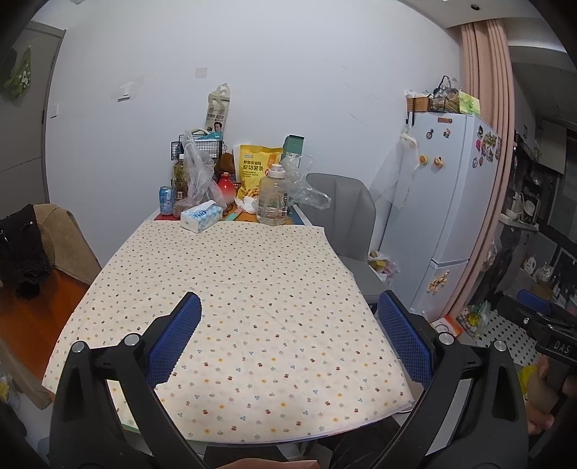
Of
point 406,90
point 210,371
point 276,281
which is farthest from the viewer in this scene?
point 406,90

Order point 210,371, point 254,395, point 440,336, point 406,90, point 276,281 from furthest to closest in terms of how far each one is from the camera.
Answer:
point 406,90 > point 276,281 > point 210,371 > point 254,395 > point 440,336

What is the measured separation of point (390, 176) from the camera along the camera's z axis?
1.329 meters

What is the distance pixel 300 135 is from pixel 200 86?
0.643 meters

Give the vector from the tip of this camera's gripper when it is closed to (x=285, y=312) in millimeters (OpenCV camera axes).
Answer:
(-5, 133, 307)

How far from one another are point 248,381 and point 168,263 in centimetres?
38.4

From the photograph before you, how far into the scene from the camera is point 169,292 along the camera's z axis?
0.428 meters

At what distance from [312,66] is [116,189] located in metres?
1.387

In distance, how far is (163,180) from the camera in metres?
1.114

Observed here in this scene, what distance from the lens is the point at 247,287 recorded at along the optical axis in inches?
19.42

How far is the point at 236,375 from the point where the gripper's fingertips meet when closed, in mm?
259

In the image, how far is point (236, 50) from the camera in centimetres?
89.7

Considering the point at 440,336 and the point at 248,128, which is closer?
the point at 440,336

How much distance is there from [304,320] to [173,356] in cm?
37.7

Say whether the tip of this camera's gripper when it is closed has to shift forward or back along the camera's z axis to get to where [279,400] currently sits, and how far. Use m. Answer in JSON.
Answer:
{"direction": "forward", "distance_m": 0.125}

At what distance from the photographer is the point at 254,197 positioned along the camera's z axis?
1.004m

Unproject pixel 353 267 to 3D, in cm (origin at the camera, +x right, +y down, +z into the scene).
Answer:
(37.3, 20.3, 121.4)

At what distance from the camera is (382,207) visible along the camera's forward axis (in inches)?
57.34

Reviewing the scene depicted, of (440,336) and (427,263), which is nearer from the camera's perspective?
(440,336)

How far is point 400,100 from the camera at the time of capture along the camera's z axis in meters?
1.153

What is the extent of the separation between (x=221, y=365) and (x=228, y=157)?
1035 mm

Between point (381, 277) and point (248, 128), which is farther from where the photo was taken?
point (381, 277)

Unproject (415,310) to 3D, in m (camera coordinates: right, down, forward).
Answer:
(0.804, 0.497, 1.172)

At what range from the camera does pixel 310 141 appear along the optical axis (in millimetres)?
1199

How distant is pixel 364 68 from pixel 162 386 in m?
1.628

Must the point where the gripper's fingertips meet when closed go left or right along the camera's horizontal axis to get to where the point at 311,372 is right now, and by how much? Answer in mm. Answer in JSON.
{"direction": "right", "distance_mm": 37}

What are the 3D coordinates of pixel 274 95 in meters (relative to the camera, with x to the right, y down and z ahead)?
(-0.073, -0.744, 1.054)
